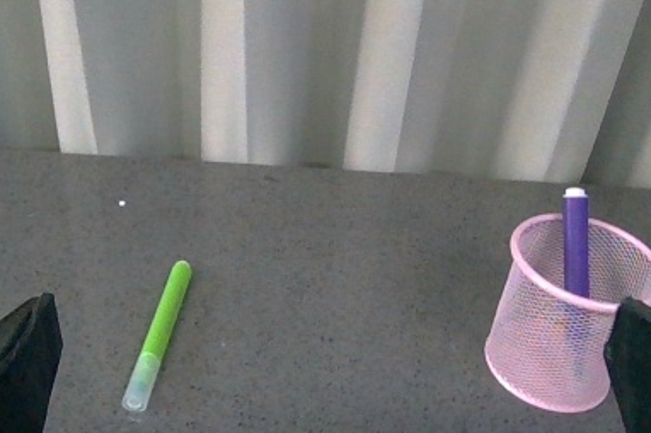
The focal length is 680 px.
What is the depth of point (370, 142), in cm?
67.2
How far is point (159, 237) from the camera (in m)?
0.58
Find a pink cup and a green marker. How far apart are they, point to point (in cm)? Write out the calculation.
Pink cup: at (564, 312), depth ≈ 39.0 cm
Green marker: at (159, 334), depth ≈ 46.5 cm
Difference across the image ≈ 24.7 cm
Depth difference = 46.5 - 39.0 = 7.5 cm
Straight-line distance = sqrt(difference across the image^2 + depth difference^2) = sqrt(24.7^2 + 7.5^2) = 25.8 cm
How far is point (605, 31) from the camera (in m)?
0.59
